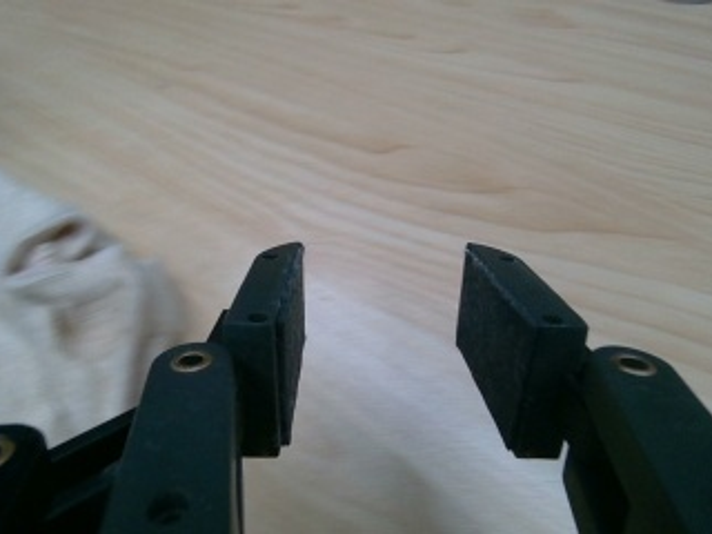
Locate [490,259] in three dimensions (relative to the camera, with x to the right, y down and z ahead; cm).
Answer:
(2.6, -0.2, 9.5)

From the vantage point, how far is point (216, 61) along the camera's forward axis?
26.9 cm

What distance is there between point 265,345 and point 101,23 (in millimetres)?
319

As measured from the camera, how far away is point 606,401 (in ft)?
0.21

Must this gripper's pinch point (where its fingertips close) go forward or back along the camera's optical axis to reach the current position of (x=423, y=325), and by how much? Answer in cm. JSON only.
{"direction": "forward", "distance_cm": 4.6}

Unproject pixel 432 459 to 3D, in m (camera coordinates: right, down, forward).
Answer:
(0.021, 0.052, 0.132)

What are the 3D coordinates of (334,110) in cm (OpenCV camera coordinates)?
(-1.1, -7.7, 23.7)

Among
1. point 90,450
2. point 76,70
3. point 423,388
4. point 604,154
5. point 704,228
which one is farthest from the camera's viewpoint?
point 76,70

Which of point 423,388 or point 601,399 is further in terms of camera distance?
point 423,388

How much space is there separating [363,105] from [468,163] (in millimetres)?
64

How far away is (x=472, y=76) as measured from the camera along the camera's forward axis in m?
0.26

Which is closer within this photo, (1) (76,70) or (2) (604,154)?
(2) (604,154)

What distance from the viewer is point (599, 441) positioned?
66 mm

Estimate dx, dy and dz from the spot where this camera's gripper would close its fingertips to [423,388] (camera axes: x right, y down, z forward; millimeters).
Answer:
(14, 28, 32)

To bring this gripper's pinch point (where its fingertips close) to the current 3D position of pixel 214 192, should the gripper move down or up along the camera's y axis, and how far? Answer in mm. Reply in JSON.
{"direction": "up", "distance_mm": 40}

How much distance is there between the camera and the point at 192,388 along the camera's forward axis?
0.214 ft

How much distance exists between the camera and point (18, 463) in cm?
5.5

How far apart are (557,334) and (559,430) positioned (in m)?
0.02

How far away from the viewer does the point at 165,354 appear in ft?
0.23

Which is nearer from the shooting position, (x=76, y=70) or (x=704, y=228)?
(x=704, y=228)

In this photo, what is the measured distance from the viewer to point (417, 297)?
166 millimetres

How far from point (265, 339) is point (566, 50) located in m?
0.28

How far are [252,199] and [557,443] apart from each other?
15.1 cm

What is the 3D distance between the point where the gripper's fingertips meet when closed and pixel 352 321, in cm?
4.8

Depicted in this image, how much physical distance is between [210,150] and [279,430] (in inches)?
6.67

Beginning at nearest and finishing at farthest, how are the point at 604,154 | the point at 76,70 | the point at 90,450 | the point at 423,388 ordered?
the point at 90,450 < the point at 423,388 < the point at 604,154 < the point at 76,70

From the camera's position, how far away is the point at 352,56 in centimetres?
27.1
